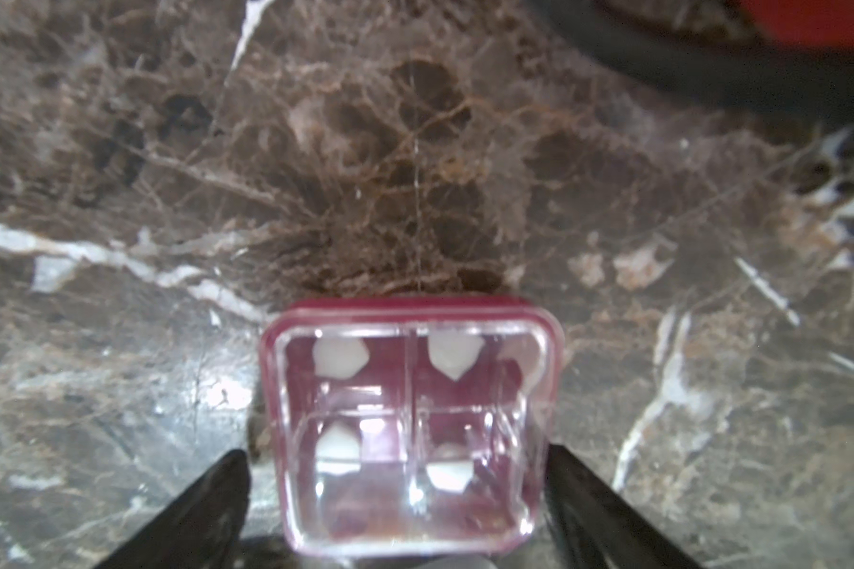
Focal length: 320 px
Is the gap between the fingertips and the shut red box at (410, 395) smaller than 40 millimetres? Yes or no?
yes
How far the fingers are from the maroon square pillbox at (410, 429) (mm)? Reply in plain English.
Measured from the fingertips, the maroon square pillbox at (410, 429) is 12 millimetres away.
